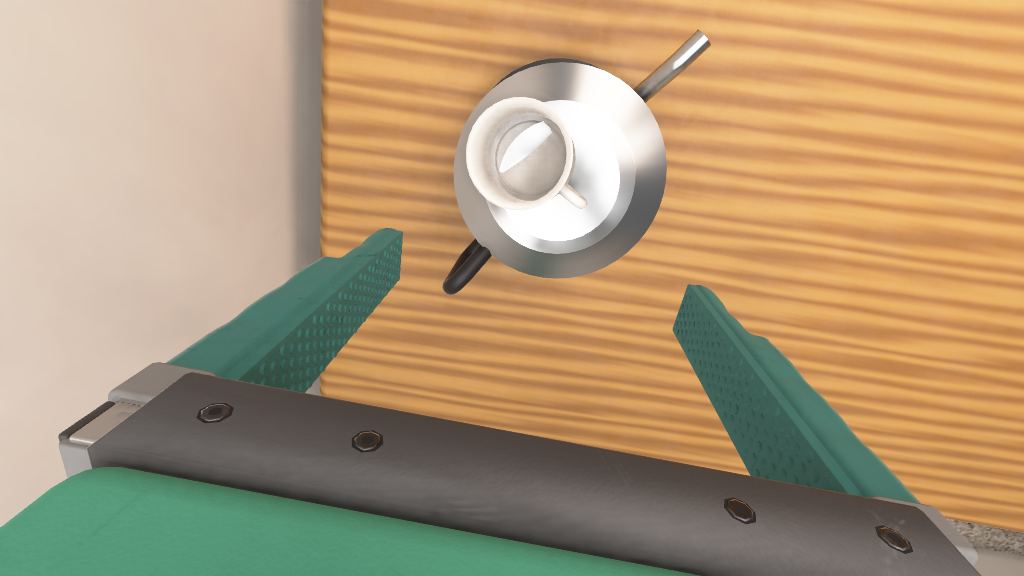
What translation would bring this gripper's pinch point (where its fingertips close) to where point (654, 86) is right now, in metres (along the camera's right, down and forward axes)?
(0.105, -0.163, 0.167)

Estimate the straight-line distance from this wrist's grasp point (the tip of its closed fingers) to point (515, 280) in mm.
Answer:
450

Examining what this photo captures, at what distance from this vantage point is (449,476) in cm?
6.7

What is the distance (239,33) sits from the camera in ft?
1.526

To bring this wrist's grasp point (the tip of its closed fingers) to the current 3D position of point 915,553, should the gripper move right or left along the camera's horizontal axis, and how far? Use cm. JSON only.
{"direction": "right", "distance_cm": 4.8}

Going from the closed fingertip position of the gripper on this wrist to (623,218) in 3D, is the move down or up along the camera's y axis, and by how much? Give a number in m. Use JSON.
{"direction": "up", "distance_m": 0.059}

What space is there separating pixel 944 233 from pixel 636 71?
455 millimetres

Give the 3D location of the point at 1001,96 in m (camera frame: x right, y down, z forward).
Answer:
(0.567, -0.222, 0.527)

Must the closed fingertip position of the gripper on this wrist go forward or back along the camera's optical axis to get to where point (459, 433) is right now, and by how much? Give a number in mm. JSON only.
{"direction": "back", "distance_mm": 132}

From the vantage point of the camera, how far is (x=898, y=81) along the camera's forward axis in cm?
52.8

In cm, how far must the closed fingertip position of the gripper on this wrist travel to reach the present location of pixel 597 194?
21.1

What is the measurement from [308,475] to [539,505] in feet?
0.107

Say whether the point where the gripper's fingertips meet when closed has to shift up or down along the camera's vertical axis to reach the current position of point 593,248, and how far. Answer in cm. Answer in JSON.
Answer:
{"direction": "up", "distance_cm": 3.4}

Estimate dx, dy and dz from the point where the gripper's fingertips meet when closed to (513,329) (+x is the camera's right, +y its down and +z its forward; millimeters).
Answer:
(-11, 66, 481)

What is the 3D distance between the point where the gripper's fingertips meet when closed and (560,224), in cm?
20.8

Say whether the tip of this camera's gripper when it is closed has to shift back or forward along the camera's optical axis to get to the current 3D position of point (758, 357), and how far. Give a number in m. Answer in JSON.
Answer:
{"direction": "back", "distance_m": 0.064}

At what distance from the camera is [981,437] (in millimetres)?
700

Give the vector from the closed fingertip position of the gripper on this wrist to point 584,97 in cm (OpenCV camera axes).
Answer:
(4.7, -15.3, 16.6)

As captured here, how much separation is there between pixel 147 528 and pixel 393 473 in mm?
28

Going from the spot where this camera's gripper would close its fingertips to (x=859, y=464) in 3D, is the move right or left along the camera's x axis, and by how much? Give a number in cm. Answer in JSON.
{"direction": "right", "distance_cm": 6.5}
